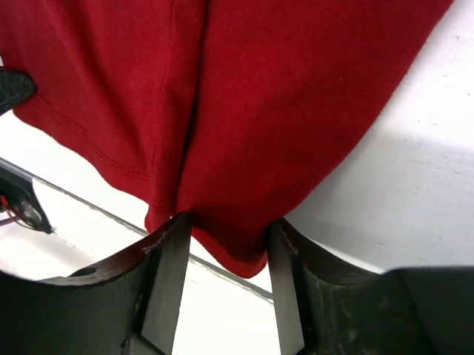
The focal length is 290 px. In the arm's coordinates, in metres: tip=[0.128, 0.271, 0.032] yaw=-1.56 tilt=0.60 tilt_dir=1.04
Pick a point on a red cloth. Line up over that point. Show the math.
Red cloth: at (215, 109)
Spot straight below the gripper: (228, 217)
Error right in the image ~ -0.004 m
Error up in the image ~ 0.056 m
Image right, in the arm's axes = (cos(yaw), sin(yaw)) = (cos(-1.56), sin(-1.56)) = (0.011, -1.000)
Image up, in the arm's axes = (-sin(yaw), cos(yaw)) = (1.000, 0.011)
Move = error right * image right + error up * image up = -0.004 * (0.011, -1.000) + 0.056 * (1.000, 0.011) = (0.056, 0.005) m
New position = tip + move = (0.128, 0.271) + (0.056, 0.005) = (0.184, 0.276) m
Length of the move = sqrt(0.056**2 + 0.005**2) = 0.056 m
Lined up before the move (within 0.02 m)? 0.056 >= 0.02, so no
